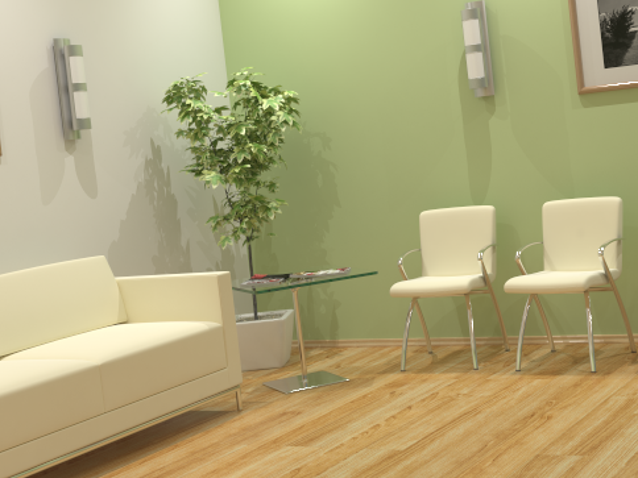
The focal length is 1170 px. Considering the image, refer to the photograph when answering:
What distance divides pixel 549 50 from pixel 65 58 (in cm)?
280

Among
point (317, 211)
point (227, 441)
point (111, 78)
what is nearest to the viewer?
point (227, 441)

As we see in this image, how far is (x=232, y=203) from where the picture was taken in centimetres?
748

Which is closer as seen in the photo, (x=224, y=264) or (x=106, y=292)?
(x=106, y=292)

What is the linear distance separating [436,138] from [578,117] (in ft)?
3.08

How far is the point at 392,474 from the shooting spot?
475 cm

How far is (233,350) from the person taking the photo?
6.26 meters

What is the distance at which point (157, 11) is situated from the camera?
7501mm

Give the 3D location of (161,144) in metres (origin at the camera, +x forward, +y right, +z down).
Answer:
(7.47, -0.99, -0.60)

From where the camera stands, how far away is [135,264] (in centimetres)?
721

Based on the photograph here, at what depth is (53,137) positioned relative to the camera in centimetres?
669

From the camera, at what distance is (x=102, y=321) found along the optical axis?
6.35 meters

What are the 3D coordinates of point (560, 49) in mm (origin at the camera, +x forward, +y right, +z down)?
(6781, 1428, -1121)

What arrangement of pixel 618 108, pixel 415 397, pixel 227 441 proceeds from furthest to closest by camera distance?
pixel 618 108 > pixel 415 397 > pixel 227 441

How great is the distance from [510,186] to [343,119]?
1.25m

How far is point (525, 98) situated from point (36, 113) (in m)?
2.83

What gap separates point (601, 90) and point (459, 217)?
3.80 feet

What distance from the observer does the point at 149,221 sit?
7.34 meters

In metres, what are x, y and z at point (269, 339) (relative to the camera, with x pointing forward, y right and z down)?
(7.33, -0.30, 0.62)

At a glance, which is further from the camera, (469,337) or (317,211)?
(317,211)

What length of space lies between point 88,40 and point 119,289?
5.02 feet

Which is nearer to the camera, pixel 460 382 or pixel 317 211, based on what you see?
pixel 460 382

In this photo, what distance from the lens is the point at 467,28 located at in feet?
22.7
